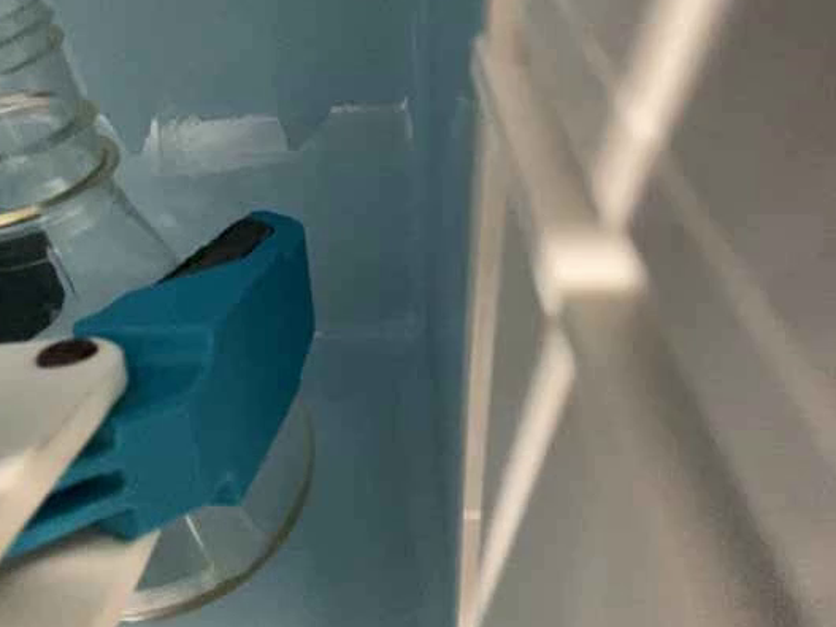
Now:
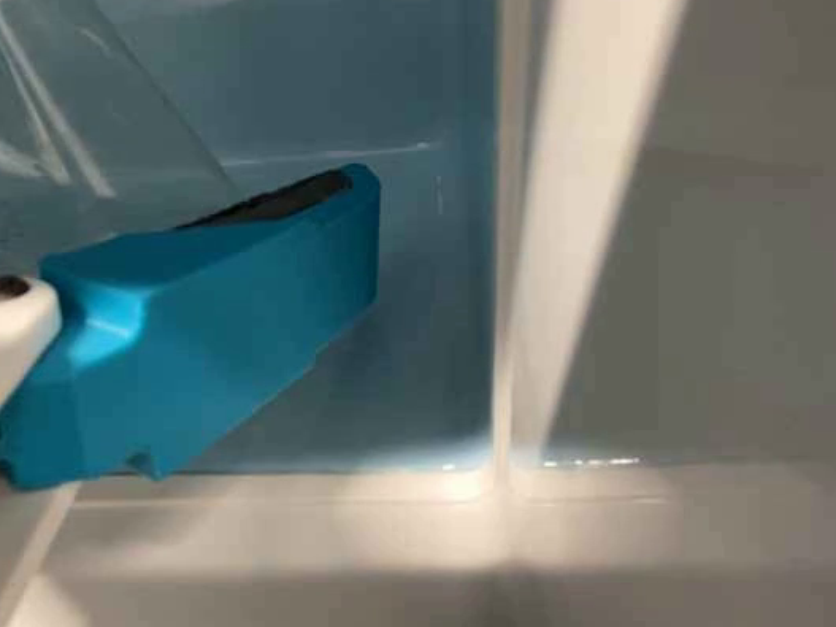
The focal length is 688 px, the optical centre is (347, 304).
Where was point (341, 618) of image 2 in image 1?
out of view
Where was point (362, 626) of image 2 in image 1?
out of view
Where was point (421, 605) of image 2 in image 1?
out of view
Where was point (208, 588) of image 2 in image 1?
out of view
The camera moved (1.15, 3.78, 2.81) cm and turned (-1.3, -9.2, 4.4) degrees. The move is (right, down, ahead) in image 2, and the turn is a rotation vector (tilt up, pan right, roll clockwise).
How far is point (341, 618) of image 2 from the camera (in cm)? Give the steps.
Match in image 1: out of view, so can't triangulate
Depth: about 14.1 cm
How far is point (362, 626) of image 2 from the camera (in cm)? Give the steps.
Match in image 1: out of view, so can't triangulate
Depth: about 13.9 cm
